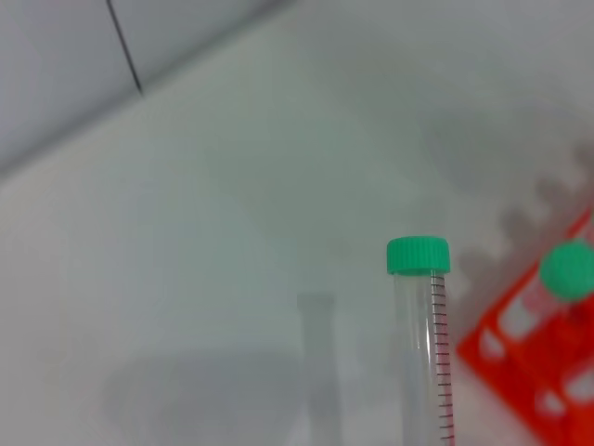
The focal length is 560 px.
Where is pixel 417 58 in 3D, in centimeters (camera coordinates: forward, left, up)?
(43.2, -9.6, 12.7)

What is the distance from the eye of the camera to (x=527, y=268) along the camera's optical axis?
0.35 metres

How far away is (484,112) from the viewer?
40.9cm

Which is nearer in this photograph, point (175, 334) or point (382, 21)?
point (175, 334)

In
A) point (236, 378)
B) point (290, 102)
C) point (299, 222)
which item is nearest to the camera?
point (236, 378)

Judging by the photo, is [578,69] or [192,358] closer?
[192,358]

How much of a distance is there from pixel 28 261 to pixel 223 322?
130mm

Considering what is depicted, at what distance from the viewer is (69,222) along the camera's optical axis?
36.9 centimetres

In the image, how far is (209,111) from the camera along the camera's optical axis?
41.0 cm

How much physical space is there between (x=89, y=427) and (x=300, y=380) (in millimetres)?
117

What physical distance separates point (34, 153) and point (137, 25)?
0.11 metres

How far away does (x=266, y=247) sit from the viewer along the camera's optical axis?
36.1 cm

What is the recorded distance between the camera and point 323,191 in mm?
379

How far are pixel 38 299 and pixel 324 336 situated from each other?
0.571ft

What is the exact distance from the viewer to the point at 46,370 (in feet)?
1.06

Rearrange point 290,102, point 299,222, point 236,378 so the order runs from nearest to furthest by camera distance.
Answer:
point 236,378 < point 299,222 < point 290,102

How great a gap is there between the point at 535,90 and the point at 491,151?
0.220 ft

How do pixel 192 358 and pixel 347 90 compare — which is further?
pixel 347 90

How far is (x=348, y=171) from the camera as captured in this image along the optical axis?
387 millimetres

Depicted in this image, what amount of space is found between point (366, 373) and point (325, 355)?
0.03 m

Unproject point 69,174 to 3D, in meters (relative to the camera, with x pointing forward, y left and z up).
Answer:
(0.387, 0.150, 0.035)

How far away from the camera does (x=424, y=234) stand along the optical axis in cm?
36.5

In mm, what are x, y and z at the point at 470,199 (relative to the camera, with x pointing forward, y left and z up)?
(377, -119, 17)
